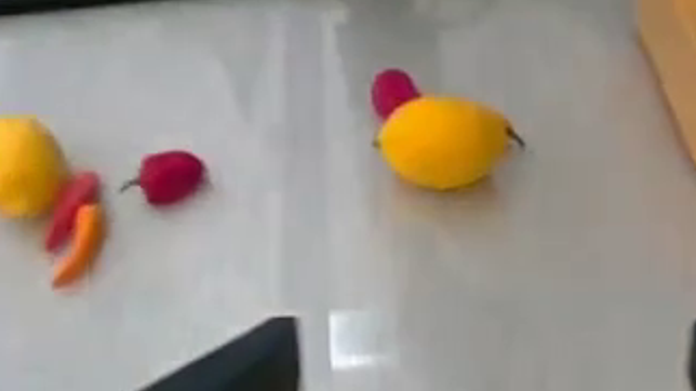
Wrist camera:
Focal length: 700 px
Is the slim orange pepper @ (91, 219) farther from the left or right edge of the photo?
A) left
B) right
B
If I nudge the slim orange pepper @ (91, 219) horizontally to increase its separation from the gripper, does it move right or left?
A) left
B) right
A
